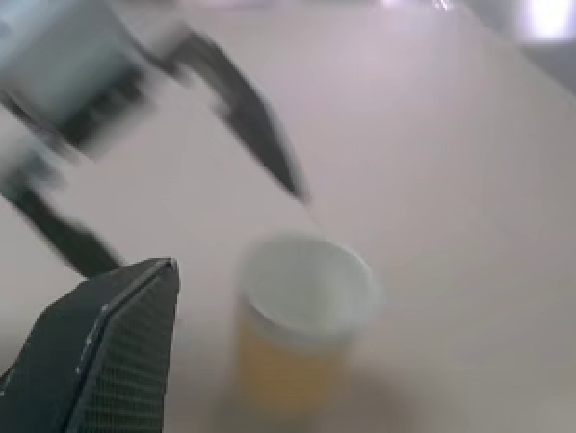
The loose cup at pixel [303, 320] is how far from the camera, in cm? 38.3 cm.
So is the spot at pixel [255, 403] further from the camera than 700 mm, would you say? Nope.
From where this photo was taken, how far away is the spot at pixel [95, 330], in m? 0.077 m.
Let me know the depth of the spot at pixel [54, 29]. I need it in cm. 24.4 cm.
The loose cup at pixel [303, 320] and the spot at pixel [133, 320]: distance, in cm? 30.2 cm.
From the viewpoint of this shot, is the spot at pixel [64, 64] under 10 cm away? Nope.
